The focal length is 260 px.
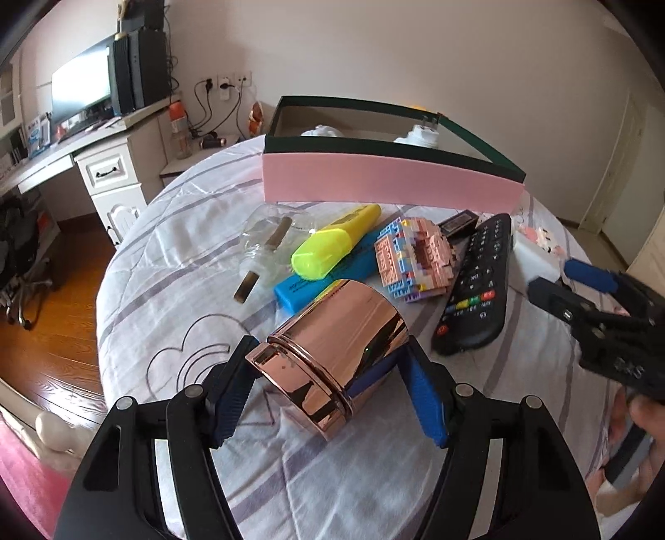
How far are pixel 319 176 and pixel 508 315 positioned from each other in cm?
18.1

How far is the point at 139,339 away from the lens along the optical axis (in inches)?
4.37

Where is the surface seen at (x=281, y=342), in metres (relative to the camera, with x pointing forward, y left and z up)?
(0.085, 0.016, -0.024)

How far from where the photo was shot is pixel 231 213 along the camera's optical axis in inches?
7.58

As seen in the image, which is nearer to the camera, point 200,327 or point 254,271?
point 200,327

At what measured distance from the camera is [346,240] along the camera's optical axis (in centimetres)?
14.0

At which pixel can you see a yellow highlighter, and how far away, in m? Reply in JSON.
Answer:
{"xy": [333, 245], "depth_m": 0.133}

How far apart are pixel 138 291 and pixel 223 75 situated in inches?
49.37

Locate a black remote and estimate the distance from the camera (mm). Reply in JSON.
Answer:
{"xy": [478, 287], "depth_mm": 125}

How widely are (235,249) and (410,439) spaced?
15.1 cm

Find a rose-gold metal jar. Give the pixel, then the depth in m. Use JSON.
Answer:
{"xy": [333, 353], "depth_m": 0.082}

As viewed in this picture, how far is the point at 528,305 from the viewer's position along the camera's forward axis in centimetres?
15.1

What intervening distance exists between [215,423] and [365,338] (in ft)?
0.192

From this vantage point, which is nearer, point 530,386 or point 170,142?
point 530,386

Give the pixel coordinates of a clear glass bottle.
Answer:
[266, 245]

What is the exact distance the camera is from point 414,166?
197 millimetres

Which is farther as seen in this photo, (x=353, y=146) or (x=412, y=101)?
(x=412, y=101)

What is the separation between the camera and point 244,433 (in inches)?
3.54

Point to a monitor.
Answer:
(83,87)

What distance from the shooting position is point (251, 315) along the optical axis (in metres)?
0.131

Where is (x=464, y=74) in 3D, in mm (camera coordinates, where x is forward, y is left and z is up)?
(930, -761, 1094)

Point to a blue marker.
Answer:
(328, 278)

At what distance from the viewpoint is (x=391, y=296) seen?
0.148 meters
